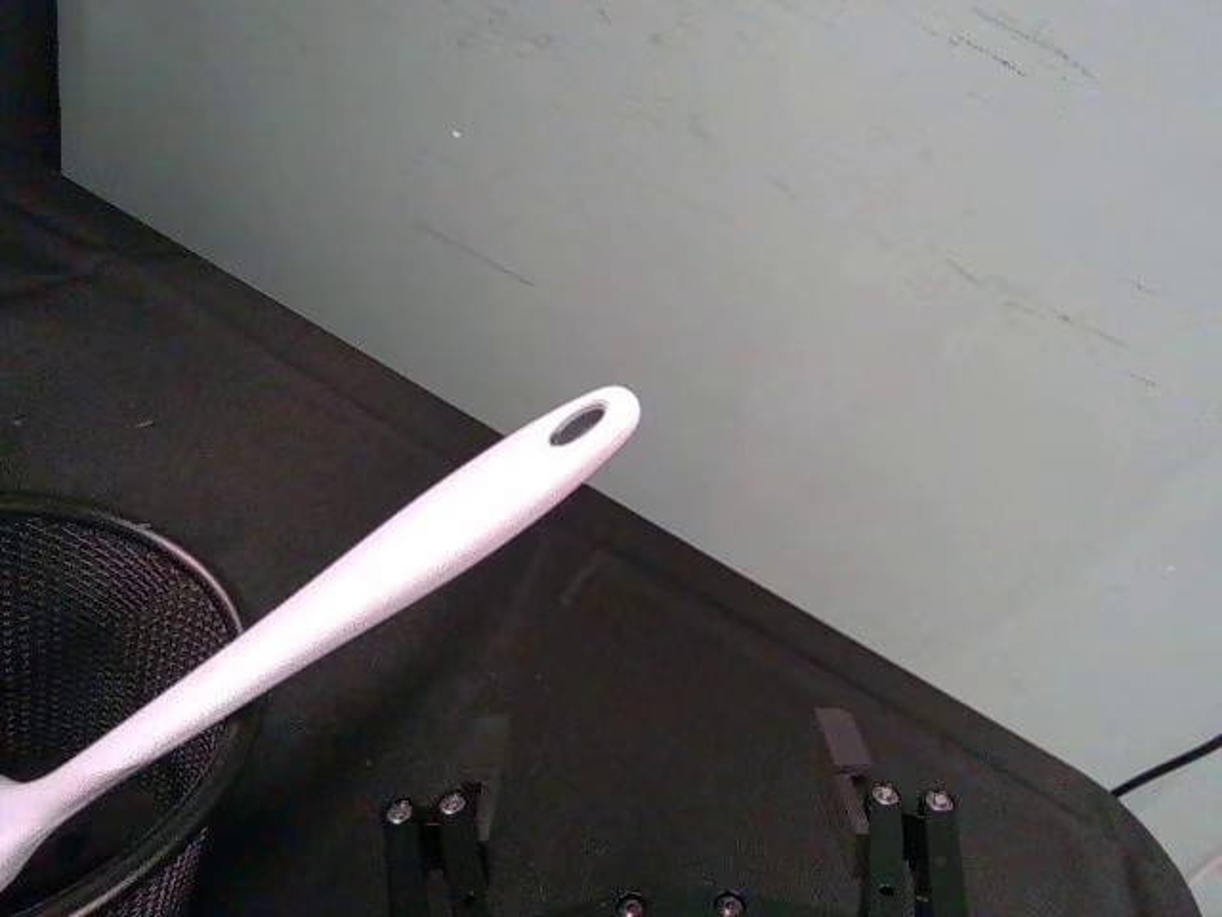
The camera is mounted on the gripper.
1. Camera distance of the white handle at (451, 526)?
Approx. 5.0 in.
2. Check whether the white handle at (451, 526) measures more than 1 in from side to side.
No.
